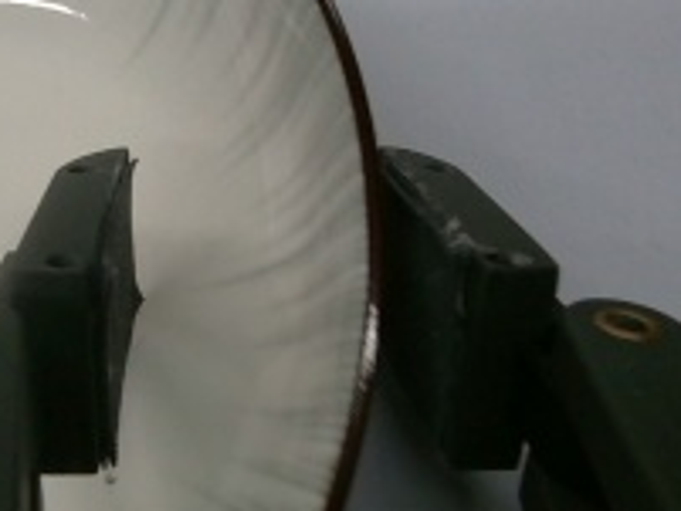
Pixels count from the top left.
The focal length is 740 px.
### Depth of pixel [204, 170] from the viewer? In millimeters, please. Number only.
112

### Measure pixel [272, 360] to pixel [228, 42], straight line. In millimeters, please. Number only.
50

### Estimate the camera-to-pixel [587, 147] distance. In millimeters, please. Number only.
118

